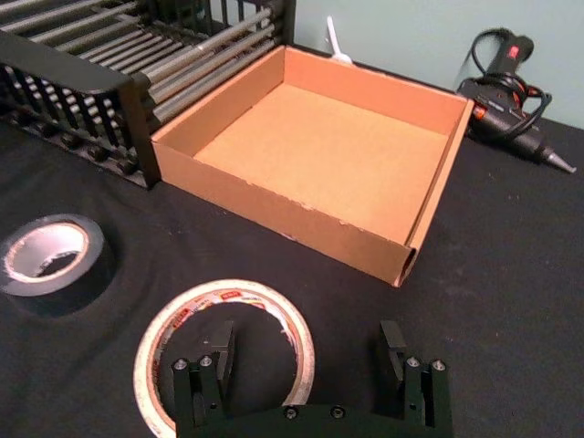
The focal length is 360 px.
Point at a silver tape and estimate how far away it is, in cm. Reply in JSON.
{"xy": [65, 290], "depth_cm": 19.3}
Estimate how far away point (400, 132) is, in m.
0.347
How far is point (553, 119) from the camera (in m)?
0.389
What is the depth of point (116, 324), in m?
0.203
